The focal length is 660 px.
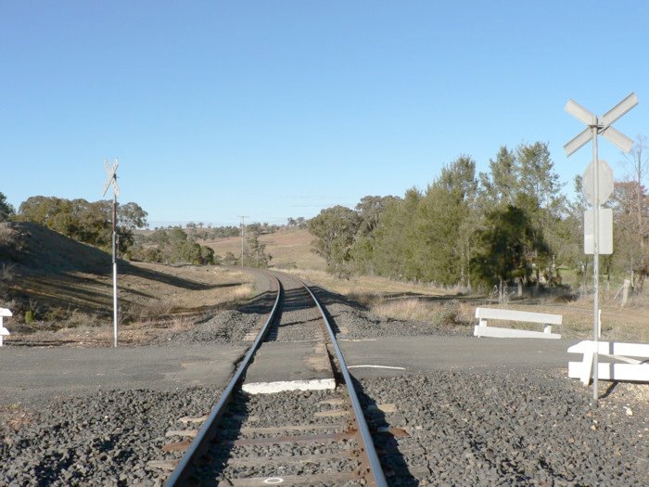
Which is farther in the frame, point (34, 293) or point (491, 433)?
point (34, 293)

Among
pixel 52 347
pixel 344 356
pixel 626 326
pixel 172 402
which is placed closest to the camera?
pixel 172 402

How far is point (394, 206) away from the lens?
66.0m

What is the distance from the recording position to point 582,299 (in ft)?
144

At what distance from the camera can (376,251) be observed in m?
68.6

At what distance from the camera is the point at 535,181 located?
4919cm

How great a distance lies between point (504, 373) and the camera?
10.5 meters

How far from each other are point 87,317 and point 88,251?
3065 cm

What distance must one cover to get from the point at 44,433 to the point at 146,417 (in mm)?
1162

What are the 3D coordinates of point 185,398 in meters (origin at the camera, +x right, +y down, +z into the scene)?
(-1.88, 2.10, 8.97)

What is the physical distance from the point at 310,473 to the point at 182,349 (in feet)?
27.9

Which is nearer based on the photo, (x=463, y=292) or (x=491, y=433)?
(x=491, y=433)

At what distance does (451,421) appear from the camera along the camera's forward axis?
24.4 feet

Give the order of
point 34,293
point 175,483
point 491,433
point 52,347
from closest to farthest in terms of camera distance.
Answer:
point 175,483, point 491,433, point 52,347, point 34,293

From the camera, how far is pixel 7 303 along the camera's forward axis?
24078 millimetres

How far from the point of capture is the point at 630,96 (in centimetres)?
891

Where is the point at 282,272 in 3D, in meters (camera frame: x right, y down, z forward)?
(-5.05, 3.44, 78.94)

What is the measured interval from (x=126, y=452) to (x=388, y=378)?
183 inches

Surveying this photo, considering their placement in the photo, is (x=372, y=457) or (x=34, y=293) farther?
(x=34, y=293)

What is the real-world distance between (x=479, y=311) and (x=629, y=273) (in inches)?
1181

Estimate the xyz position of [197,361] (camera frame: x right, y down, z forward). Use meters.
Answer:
(-2.33, 2.15, 12.05)

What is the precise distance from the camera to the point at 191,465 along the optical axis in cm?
582

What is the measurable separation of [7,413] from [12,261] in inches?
1372
